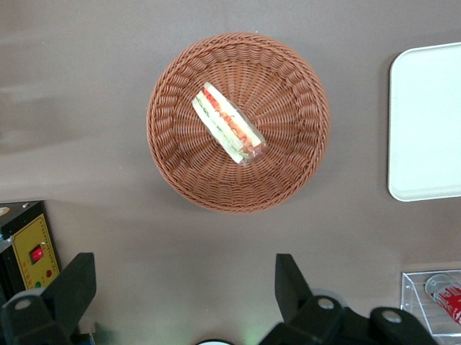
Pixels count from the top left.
To narrow the gripper's gap from the sandwich, is a move to the left or to the right needed? right
Gripper should back off from the round reddish-brown wicker basket at pixel (165, 125). Down or up in the image? down
Is the round reddish-brown wicker basket at pixel (165, 125) to the left or right of the gripper in the image? left
